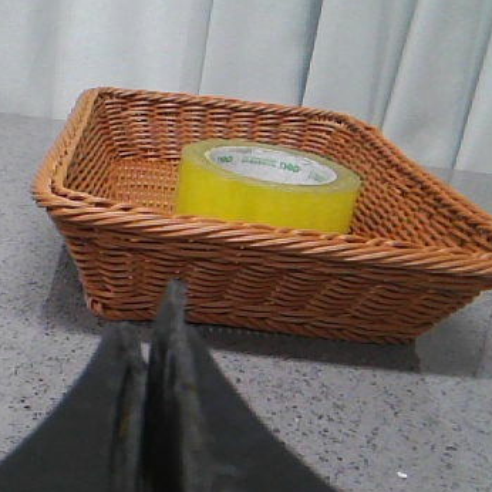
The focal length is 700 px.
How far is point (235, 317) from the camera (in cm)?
34.9
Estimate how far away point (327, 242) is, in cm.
30.7
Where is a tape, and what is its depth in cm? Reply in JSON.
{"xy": [249, 181], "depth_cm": 38.9}
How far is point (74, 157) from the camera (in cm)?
41.1
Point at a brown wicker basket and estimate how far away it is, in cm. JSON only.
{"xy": [420, 249], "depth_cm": 31.4}
